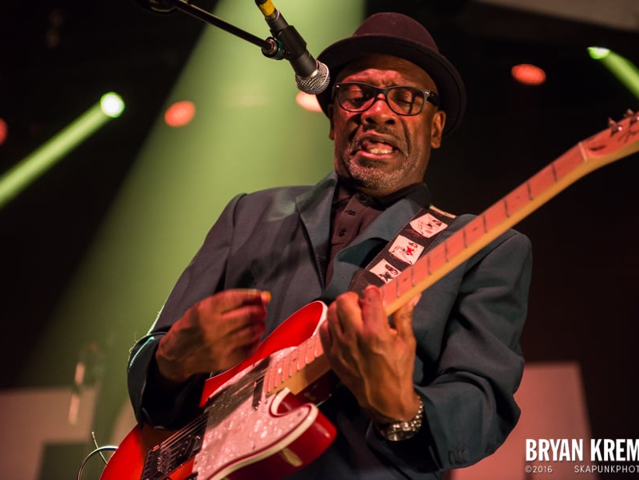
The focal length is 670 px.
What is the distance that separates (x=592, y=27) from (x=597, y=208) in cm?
112

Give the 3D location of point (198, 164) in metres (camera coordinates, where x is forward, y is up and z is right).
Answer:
(4.37, 0.49, -0.79)

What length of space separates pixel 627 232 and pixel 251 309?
2.75m

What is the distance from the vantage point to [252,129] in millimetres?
4382

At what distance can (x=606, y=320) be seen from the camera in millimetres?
3525

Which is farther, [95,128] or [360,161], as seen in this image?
[95,128]

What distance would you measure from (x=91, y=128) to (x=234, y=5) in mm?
1389

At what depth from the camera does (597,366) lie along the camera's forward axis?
344cm

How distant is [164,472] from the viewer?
5.59ft

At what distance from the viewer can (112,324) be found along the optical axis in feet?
13.2

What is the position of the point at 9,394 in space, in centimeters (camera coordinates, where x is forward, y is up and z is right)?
(430, -99, -197)

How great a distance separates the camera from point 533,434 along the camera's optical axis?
3352mm

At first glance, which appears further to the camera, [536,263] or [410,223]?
[536,263]

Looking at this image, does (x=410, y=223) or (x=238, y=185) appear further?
(x=238, y=185)

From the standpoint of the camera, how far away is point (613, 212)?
3780mm

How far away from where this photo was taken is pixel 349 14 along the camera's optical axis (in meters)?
4.34

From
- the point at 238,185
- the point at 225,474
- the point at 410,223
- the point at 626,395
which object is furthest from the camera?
the point at 238,185

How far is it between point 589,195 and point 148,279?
105 inches

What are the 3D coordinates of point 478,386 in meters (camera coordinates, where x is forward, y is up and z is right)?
(1.71, -0.37, 0.41)

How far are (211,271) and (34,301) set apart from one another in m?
2.77

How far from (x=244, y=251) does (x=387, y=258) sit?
20.7 inches

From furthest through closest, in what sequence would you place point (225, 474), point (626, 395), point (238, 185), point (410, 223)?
1. point (238, 185)
2. point (626, 395)
3. point (410, 223)
4. point (225, 474)

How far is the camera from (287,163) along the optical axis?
4253mm
